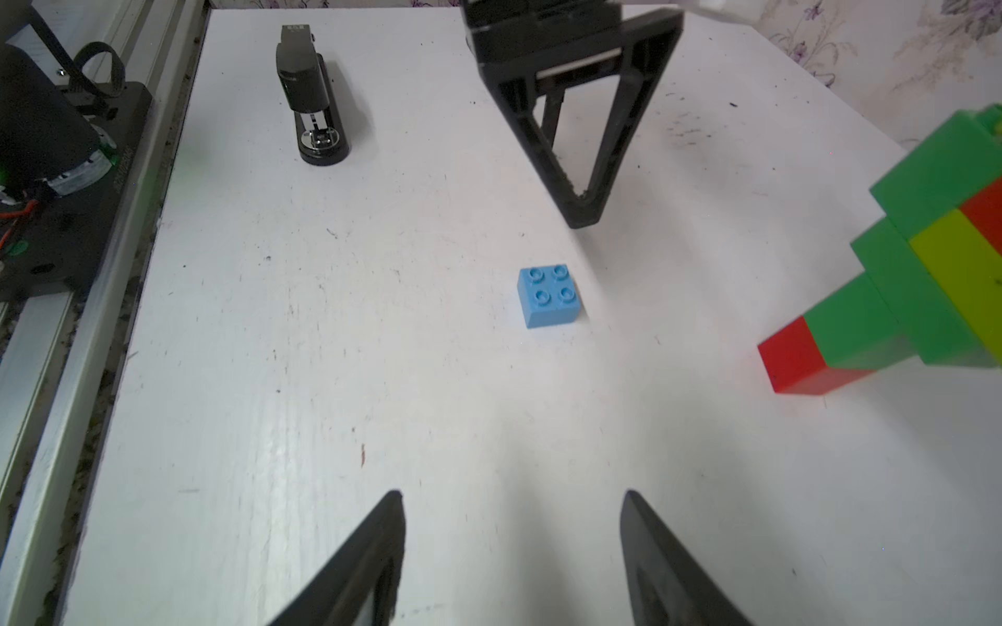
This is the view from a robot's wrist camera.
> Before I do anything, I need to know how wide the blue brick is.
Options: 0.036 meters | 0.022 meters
0.036 meters
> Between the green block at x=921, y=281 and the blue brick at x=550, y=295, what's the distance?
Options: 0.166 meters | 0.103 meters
0.166 meters
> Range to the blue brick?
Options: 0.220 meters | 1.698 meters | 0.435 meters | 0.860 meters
0.220 meters
